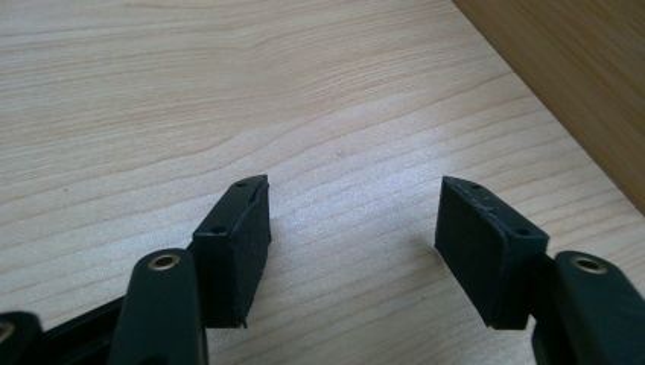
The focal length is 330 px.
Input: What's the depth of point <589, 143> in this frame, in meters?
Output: 0.130
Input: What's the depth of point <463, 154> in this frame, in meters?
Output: 0.129
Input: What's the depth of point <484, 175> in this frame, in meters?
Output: 0.125
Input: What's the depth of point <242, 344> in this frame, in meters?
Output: 0.094
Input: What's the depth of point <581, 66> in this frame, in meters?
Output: 0.125
